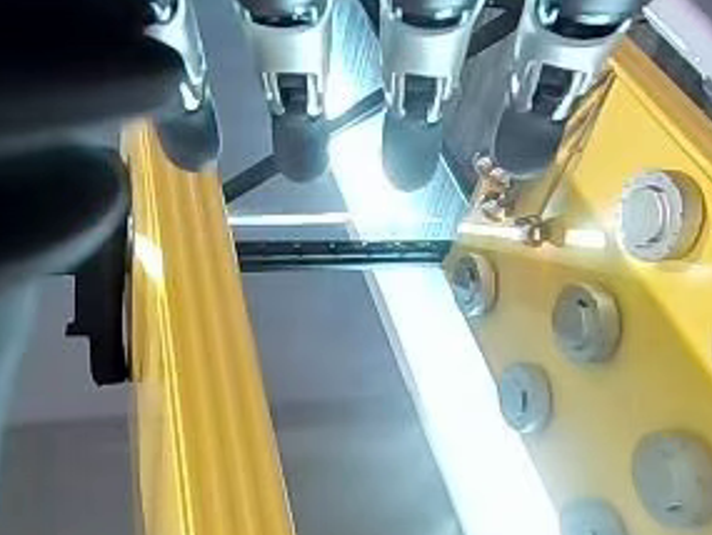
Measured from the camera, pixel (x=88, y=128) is 0.072 meters away.
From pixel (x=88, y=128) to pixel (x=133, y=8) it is 0.012 meters.
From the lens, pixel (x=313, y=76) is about 0.172 meters away.
